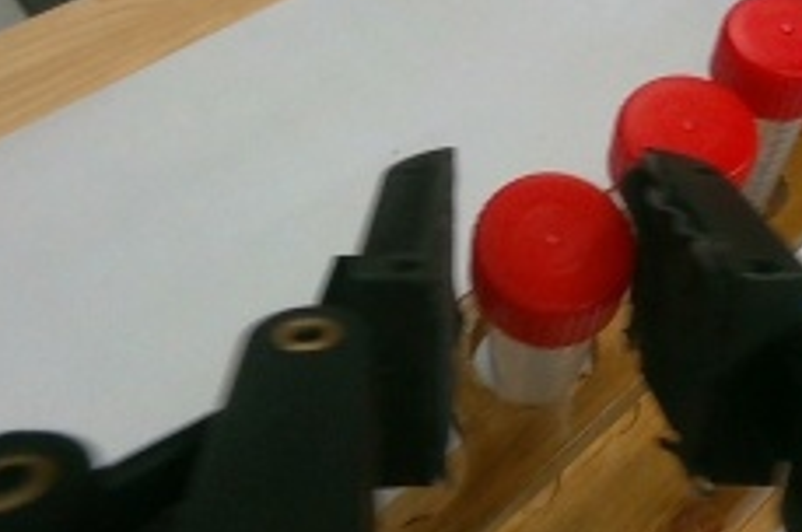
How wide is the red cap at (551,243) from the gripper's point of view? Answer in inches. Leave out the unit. 0.7
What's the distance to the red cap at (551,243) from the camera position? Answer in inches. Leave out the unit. 3.3
